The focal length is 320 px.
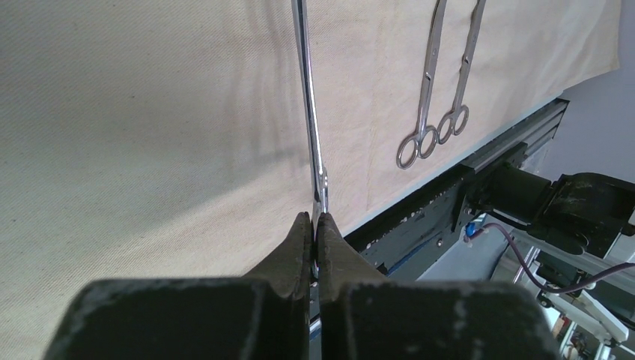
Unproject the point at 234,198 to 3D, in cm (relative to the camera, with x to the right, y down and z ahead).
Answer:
(-4.2, 0.8, 15.9)

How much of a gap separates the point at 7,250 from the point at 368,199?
0.199 meters

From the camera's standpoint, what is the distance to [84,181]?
11.1cm

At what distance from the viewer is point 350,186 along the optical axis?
222 millimetres

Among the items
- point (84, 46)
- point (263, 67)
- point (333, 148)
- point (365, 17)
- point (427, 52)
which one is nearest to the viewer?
point (84, 46)

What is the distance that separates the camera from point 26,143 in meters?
0.097

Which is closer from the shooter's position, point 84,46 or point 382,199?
point 84,46

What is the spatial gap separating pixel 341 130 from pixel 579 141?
657 mm

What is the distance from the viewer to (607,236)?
1.099 feet

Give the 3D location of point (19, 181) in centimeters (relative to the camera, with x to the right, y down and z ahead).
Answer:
(-9.3, 0.0, 9.9)

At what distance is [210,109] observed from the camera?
132 mm

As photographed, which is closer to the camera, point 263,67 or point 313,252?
point 313,252

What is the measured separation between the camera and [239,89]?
0.453ft

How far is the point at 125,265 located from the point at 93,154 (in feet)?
0.165

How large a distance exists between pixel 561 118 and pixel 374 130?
2.005 ft

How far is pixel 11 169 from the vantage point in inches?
3.81

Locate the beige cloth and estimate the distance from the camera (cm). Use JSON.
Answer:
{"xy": [150, 112], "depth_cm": 11.7}

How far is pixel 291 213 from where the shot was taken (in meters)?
0.193
